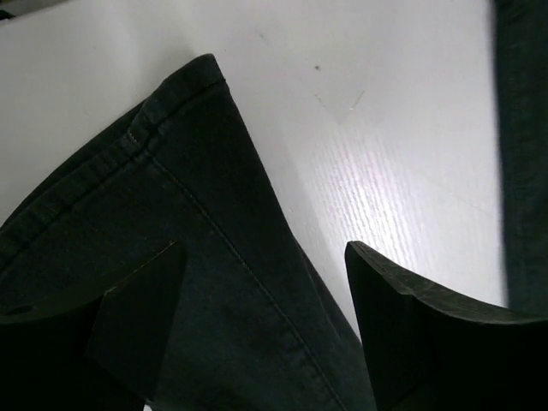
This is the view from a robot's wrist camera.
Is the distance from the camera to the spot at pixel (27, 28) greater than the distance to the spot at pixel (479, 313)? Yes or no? yes
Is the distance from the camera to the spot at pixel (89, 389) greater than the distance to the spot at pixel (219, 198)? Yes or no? no
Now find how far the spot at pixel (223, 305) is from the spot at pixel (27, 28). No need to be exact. approx. 19 cm
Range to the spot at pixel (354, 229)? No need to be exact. approx. 23 cm
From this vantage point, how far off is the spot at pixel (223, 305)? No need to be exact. approx. 21 cm
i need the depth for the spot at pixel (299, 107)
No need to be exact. approx. 21 cm
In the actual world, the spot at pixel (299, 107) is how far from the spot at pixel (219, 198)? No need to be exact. approx. 7 cm
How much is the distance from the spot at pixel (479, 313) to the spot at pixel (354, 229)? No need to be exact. approx. 16 cm
